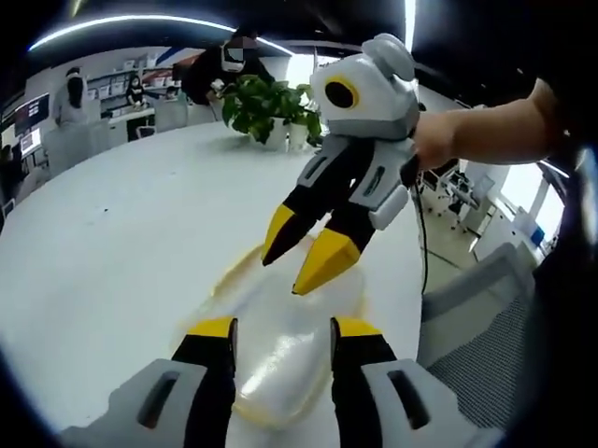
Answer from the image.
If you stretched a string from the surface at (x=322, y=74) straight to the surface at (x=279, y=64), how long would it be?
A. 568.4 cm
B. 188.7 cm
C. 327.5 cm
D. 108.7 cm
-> A
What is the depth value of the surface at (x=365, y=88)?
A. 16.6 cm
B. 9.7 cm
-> B
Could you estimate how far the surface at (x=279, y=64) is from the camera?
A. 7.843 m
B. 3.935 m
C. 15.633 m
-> B
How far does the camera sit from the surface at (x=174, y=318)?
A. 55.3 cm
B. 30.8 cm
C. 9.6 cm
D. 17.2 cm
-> D
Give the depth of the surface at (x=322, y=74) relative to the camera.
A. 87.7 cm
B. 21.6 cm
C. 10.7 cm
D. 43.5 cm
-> C
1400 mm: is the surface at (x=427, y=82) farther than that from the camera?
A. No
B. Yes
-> B
